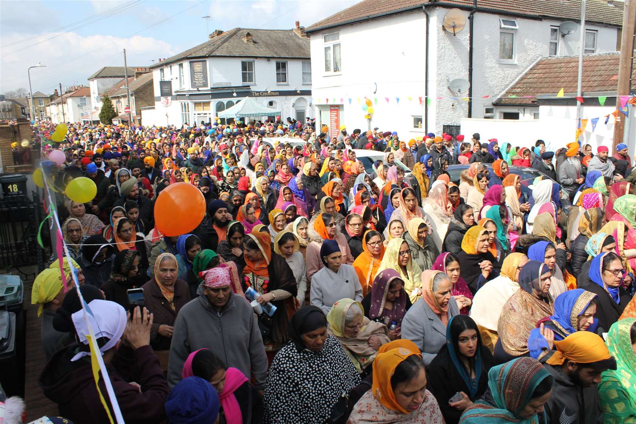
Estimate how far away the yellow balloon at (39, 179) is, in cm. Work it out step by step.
Edges: (38, 167), (41, 188)
True size ≈ 31.9 cm
Apparent size = sqrt((41 - 38)^2 + (188 - 167)^2) = 21 px
Focal length ≈ 510 px
Distance from the camera = focal length * true size / apparent size = 510 * 31.9 / 21 = 774.7 cm
